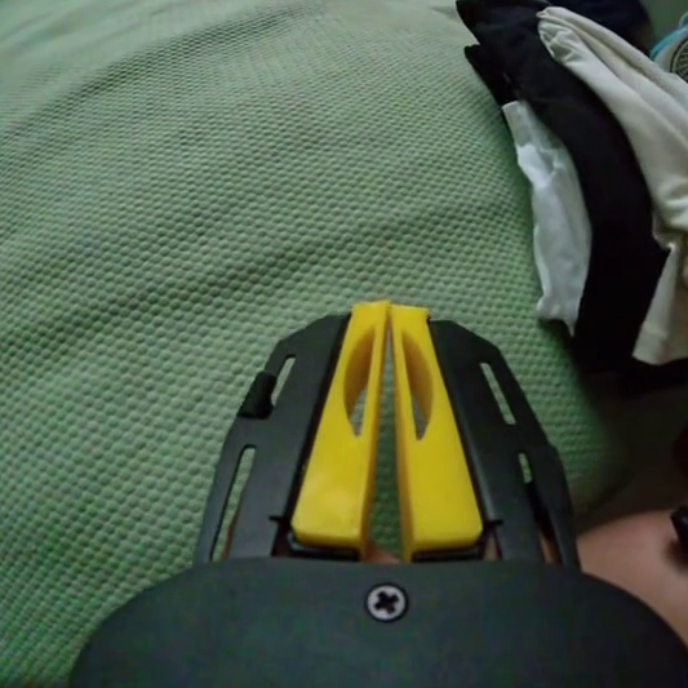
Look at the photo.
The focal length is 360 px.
Query: distance point (621, 222) and point (174, 320)
A: 26.4 centimeters
B: 56.1 centimeters
C: 119.1 centimeters
Result: A
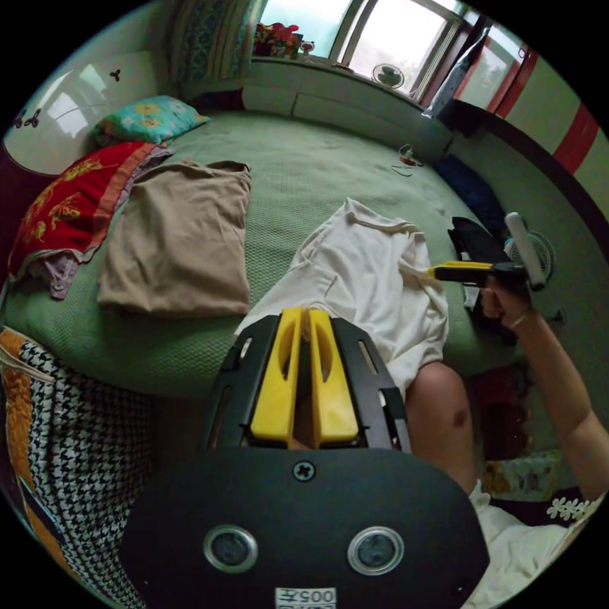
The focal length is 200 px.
Query: distance point (376, 253) and point (402, 203)
A: 132.2 centimeters
B: 70.5 centimeters
C: 37.6 centimeters
D: 20.1 centimeters
Result: C
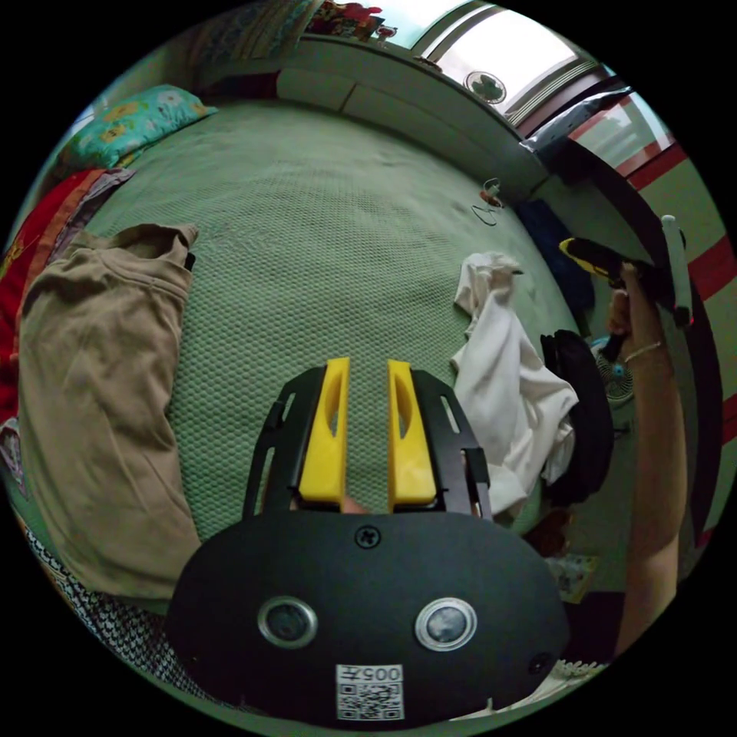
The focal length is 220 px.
Query: distance point (436, 278) and point (252, 423)
A: 50.4 centimeters
B: 35.1 centimeters
Result: B
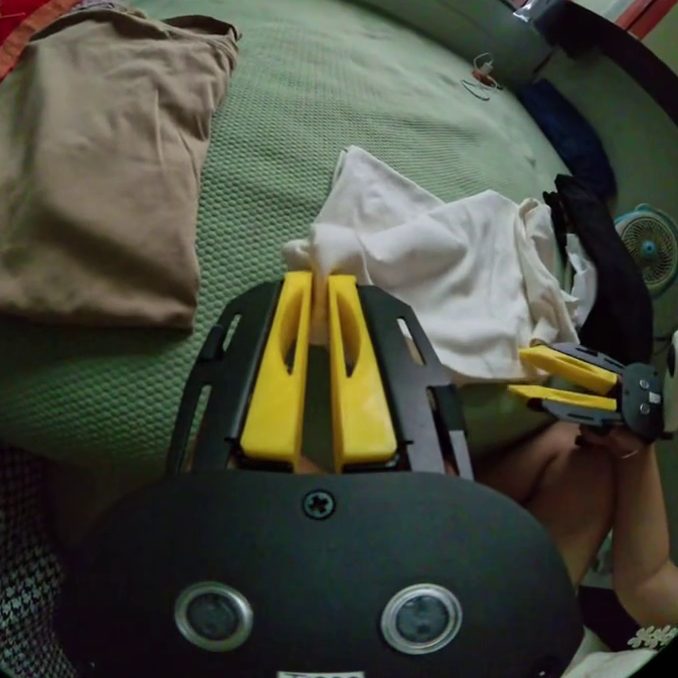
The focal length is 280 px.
Query: distance point (306, 112) and point (240, 181)
A: 25.5 centimeters
B: 15.8 centimeters
Result: B
